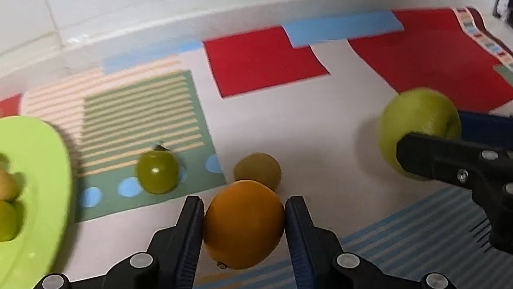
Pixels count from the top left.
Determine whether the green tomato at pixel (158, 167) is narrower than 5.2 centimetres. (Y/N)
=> Y
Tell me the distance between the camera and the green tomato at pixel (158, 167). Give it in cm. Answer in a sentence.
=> That's 17.5 centimetres.
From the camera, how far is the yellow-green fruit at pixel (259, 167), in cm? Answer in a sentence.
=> Its depth is about 17.0 centimetres.
